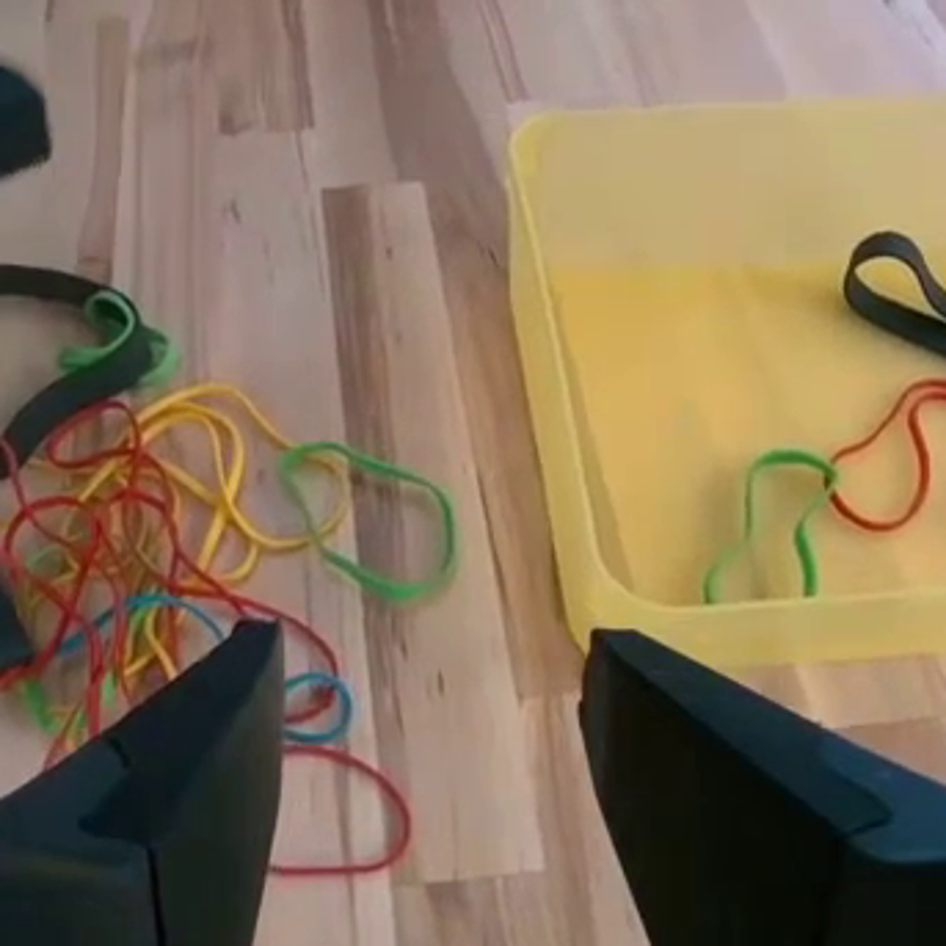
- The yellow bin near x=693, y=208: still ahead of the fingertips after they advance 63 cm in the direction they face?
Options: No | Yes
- No
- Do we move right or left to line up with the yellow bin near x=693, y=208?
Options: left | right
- right
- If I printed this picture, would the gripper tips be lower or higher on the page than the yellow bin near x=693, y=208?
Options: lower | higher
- lower
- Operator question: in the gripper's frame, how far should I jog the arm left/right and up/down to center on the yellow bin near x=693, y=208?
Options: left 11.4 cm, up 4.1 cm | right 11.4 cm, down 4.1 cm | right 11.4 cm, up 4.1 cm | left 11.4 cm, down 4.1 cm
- right 11.4 cm, up 4.1 cm
